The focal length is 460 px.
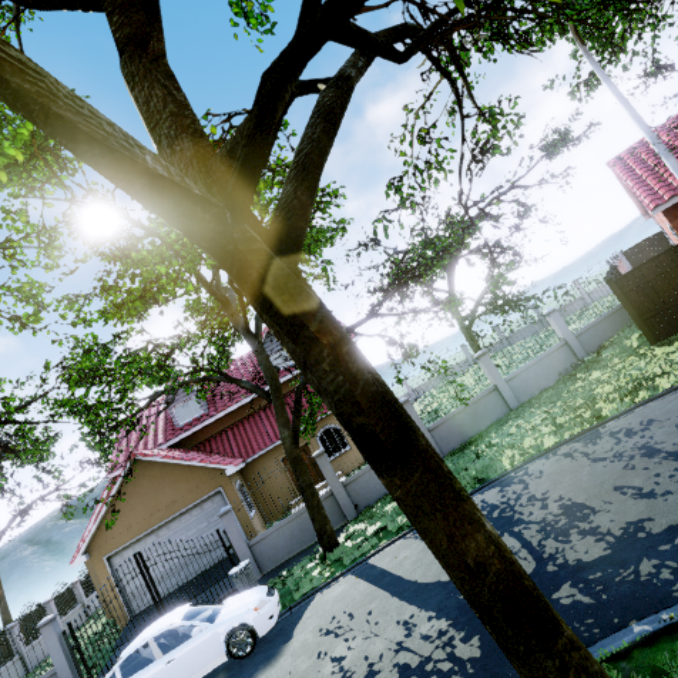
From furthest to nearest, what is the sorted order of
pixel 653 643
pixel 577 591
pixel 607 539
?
pixel 607 539 > pixel 577 591 > pixel 653 643

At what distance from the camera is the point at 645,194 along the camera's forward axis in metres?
18.3

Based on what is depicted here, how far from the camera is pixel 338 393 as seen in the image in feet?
9.48

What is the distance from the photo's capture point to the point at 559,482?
9.70 meters

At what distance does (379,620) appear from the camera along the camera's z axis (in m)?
8.68

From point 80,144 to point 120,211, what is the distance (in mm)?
13381

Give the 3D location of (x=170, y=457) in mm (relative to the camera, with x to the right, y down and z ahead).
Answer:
(-7150, 4934, 19961)

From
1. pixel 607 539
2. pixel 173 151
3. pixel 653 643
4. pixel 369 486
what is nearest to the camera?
pixel 173 151

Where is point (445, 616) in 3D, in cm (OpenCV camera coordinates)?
(168, 433, 758)

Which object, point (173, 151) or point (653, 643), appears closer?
point (173, 151)

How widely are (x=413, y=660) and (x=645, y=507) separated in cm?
414

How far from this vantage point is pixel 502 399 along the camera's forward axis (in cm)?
1788

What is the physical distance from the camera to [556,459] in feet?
35.9

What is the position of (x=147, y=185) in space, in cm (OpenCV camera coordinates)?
(-87, -70, 203)

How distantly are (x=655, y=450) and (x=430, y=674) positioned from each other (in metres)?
5.60

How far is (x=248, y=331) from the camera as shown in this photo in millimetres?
15072

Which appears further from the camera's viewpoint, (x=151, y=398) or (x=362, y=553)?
(x=151, y=398)

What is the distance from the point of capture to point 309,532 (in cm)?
1631

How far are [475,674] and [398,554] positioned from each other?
518 cm

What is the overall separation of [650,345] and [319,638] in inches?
530

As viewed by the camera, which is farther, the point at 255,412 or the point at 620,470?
the point at 255,412

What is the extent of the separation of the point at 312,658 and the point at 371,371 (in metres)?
7.87

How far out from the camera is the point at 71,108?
175 centimetres
